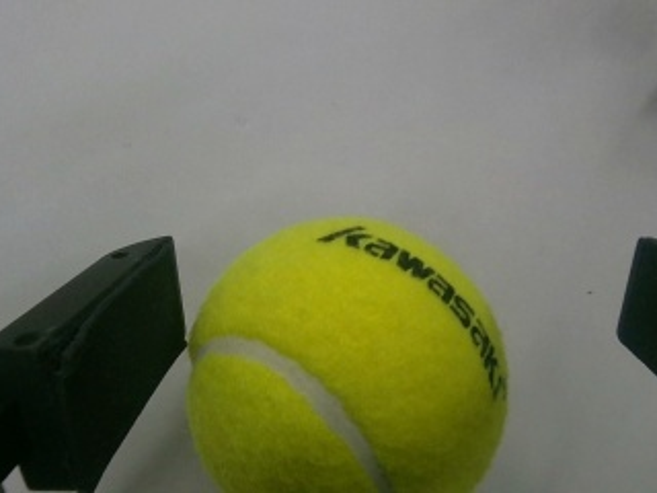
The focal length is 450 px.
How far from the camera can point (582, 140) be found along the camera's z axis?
7.41 inches

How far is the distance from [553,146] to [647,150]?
0.051 metres

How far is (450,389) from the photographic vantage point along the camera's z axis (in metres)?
0.070

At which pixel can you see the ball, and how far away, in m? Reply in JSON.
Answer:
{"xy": [350, 360], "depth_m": 0.067}

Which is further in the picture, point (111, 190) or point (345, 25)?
point (345, 25)

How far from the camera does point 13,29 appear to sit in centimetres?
15.7

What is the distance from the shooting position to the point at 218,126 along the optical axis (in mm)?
156

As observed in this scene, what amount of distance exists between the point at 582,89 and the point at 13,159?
228mm

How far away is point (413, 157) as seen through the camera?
167 mm

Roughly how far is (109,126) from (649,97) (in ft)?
0.784

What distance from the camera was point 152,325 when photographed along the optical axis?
0.270 feet

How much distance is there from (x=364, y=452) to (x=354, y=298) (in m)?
0.023

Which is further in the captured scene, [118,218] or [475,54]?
[475,54]

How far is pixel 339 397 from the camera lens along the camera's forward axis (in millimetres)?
66

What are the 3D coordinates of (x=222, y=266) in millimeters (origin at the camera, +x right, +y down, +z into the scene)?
(-32, 6, 137)

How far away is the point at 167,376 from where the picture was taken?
0.370 feet

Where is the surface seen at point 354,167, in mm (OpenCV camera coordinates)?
(9, -28, 160)

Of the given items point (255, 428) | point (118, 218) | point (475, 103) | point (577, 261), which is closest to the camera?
point (255, 428)
